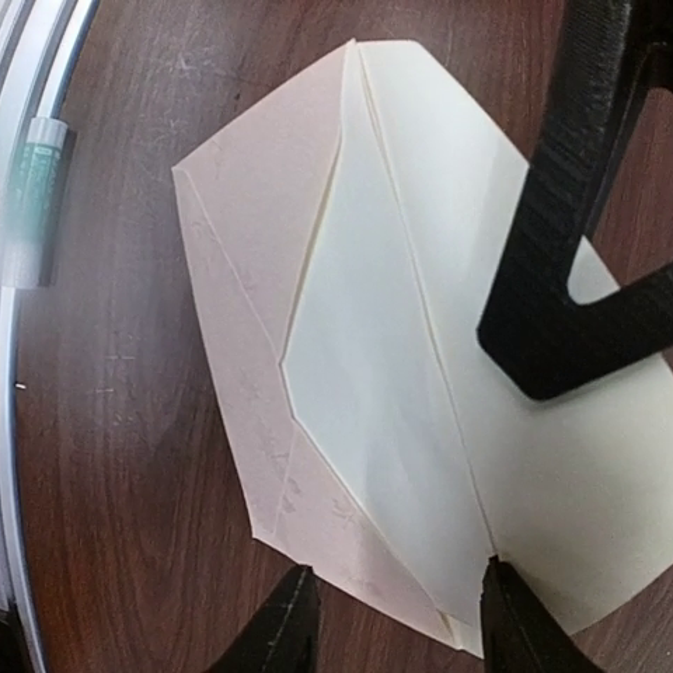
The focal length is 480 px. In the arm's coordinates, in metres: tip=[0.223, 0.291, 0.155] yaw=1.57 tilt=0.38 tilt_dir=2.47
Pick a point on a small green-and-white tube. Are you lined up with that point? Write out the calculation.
Small green-and-white tube: at (39, 182)
Where the gripper would land: (329, 411)
Gap right in the image ~ -0.138 m
Gap up in the image ~ 0.119 m
Image right, in the arm's axes = (cos(yaw), sin(yaw)) = (cos(1.57), sin(1.57)) = (0.001, 1.000)
Image up, in the arm's axes = (-sin(yaw), cos(yaw)) = (-1.000, 0.001)
Move = gap right * image right + gap up * image up = -0.138 * (0.001, 1.000) + 0.119 * (-1.000, 0.001) = (-0.119, -0.138) m
New position = tip + move = (0.223, 0.291) + (-0.119, -0.138) = (0.104, 0.153) m
Length of the move = sqrt((-0.119)**2 + (-0.138)**2) = 0.182 m
Lined up (within 0.02 m)? 0.182 >= 0.02, so no
